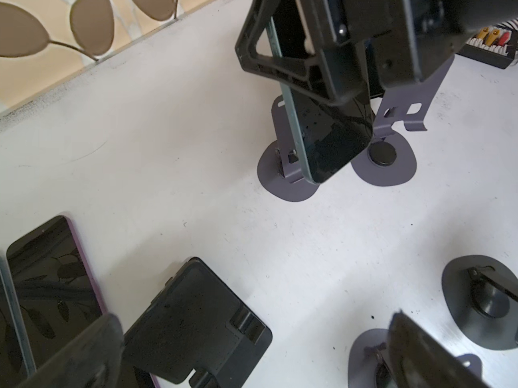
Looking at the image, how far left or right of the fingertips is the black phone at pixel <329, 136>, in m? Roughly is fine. Right: 0.05 m.
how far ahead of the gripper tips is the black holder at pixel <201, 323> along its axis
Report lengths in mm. 66 mm.
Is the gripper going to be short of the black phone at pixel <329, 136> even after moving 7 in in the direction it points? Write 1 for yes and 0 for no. 0
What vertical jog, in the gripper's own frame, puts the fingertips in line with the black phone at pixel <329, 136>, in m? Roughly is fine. Up: 0.03 m.
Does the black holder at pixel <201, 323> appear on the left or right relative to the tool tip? Left.
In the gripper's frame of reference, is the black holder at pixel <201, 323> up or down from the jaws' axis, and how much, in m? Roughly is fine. Down: 0.09 m.
